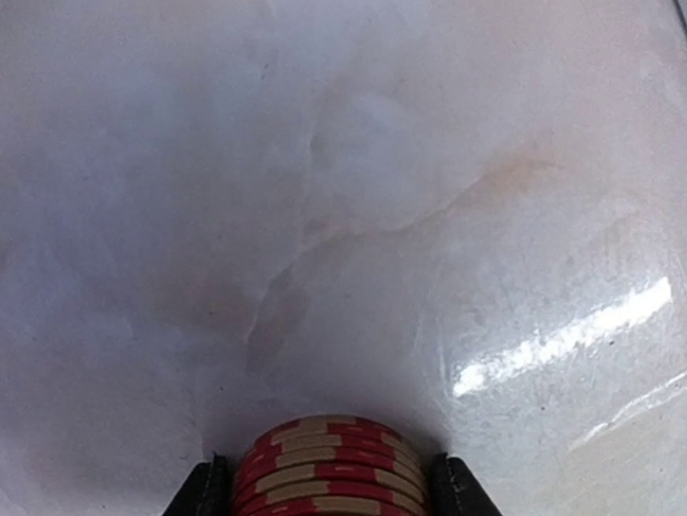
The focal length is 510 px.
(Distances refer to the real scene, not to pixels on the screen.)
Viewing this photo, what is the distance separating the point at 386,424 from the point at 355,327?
22 mm

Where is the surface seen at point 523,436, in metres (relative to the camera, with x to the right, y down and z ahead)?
(0.038, 0.037, 0.097)

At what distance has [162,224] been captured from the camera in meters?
0.081

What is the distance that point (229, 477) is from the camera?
0.307 ft

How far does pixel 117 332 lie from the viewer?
0.086 m

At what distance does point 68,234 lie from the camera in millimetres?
80

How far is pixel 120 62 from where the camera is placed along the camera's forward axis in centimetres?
7.2

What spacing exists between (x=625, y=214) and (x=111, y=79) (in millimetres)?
93

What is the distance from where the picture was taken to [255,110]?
7.6 centimetres

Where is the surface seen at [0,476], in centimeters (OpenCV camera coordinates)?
(-8.2, 5.4, 9.6)

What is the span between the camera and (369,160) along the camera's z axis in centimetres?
8.0

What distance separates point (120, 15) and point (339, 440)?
0.080 metres

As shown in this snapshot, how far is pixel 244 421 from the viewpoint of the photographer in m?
0.092

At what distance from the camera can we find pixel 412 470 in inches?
3.39

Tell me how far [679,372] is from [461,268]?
0.203 feet

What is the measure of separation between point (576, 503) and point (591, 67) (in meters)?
0.098

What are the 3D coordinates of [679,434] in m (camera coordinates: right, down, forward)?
(0.083, 0.044, 0.102)
